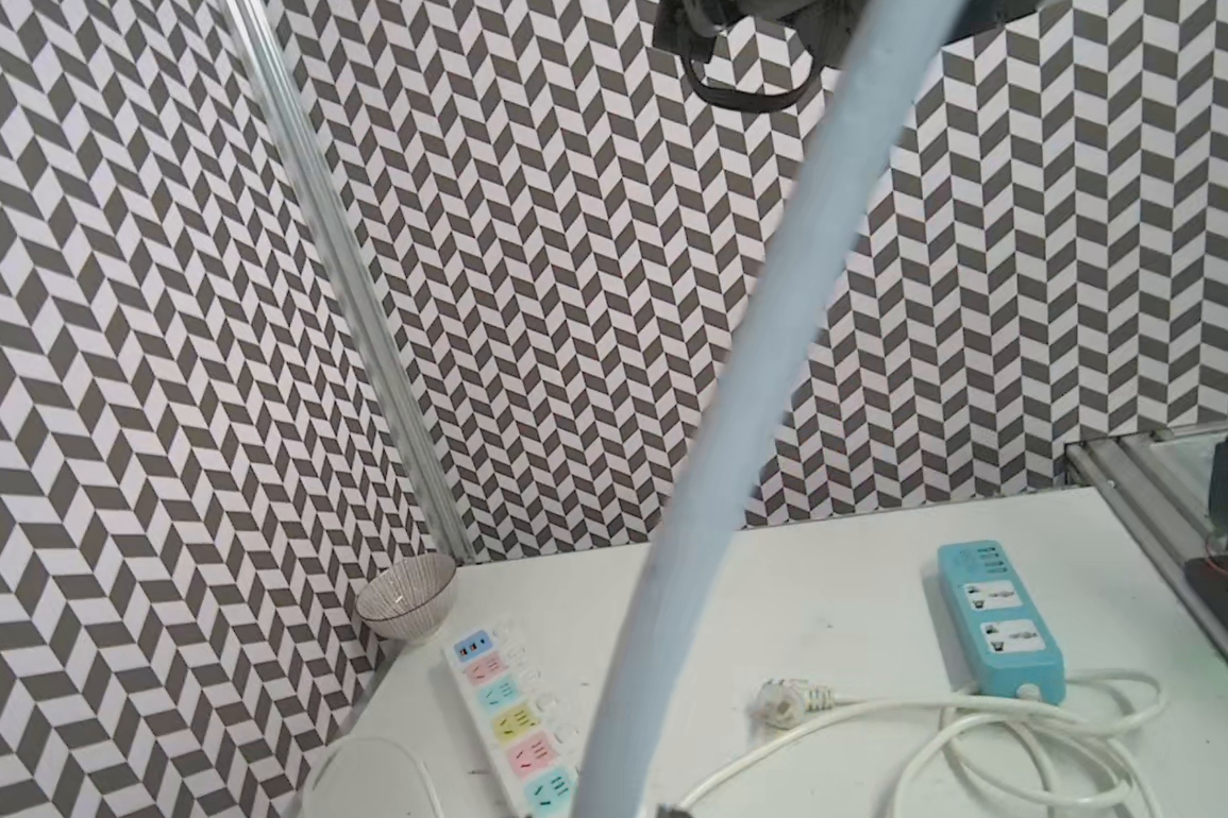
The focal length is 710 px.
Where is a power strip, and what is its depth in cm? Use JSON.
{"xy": [525, 729], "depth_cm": 55.7}
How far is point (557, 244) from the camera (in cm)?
75.9
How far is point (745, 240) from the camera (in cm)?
70.8
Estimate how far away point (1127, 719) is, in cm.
43.1
